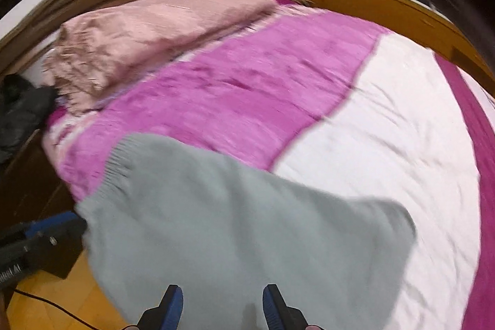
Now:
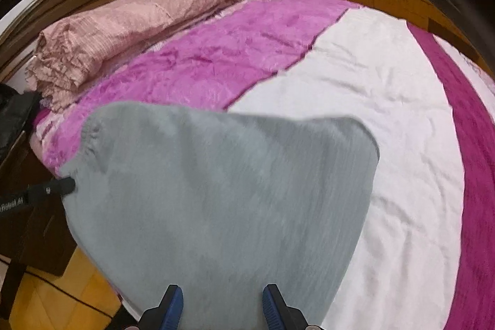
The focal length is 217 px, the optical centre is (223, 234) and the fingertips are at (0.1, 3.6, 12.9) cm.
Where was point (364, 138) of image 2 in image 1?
[407, 227]
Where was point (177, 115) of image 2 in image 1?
[226, 172]
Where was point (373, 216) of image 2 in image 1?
[398, 302]
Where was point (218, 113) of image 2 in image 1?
[270, 177]
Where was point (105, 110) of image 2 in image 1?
[139, 143]
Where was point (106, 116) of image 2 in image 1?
[140, 153]
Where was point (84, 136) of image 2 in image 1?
[110, 167]
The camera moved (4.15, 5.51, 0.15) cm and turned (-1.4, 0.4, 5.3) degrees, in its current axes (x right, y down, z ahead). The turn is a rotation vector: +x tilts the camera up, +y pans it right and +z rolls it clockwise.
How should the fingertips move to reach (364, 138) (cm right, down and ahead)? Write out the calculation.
In image 1: (407, 227)
Lens distortion: too large to triangulate
Depth by eye: about 13.0 cm
Right of the camera: about 10.9 cm
Down from the camera: about -7.5 cm
From the fingertips = (right, down, depth) - fingertips = (10.9, -7.5, 13.0) - (0.1, 3.6, 12.9) = (10.8, -11.1, 0.1) cm
Between the fingers? no
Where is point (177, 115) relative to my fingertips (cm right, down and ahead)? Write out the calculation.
In image 1: (226, 172)
Lens distortion: too large to triangulate
Depth by eye: about 17.9 cm
Right of the camera: about -4.3 cm
Down from the camera: about -11.2 cm
From the fingertips = (right, down, depth) - fingertips = (-4.3, -11.2, 17.9) - (0.1, 3.6, 12.9) = (-4.4, -14.8, 5.0) cm
Between the fingers? no
